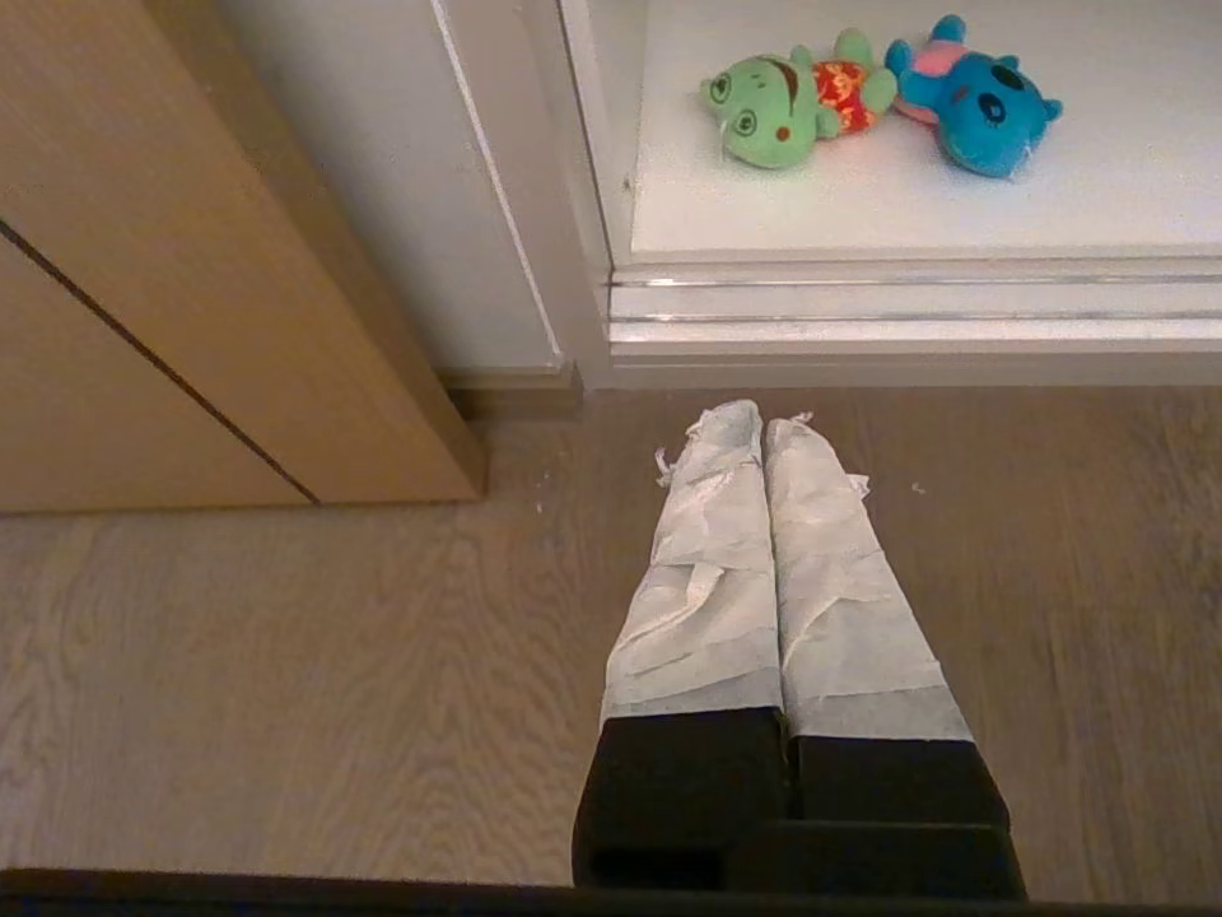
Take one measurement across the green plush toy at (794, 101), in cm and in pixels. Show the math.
True span ≈ 17.5 cm
Edge pixels: (723, 130), (880, 67)
Span in the image = √((880 − 723)² + (130 − 67)²) = 169 px
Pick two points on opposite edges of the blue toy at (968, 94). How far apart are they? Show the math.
True span ≈ 15.3 cm
Edge pixels: (919, 49), (1030, 152)
Span in the image = √((1030 − 919)² + (152 − 49)²) = 151 px
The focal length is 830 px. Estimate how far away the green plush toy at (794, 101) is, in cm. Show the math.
Depth = focal length × true span / span in the image = 830 × 17.5 / 169 = 85.9 cm
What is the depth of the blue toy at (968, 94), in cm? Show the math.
Depth = focal length × true span / span in the image = 830 × 15.3 / 151 = 84.1 cm
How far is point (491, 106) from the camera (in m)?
0.520
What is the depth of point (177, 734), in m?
0.729
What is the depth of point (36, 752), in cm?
73.1
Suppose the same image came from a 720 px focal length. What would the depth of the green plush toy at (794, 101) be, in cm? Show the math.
Depth = focal length × true span / span in the image = 720 × 17.5 / 169 = 74.6 cm
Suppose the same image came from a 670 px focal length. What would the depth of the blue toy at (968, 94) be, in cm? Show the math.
Depth = focal length × true span / span in the image = 670 × 15.3 / 151 = 67.9 cm
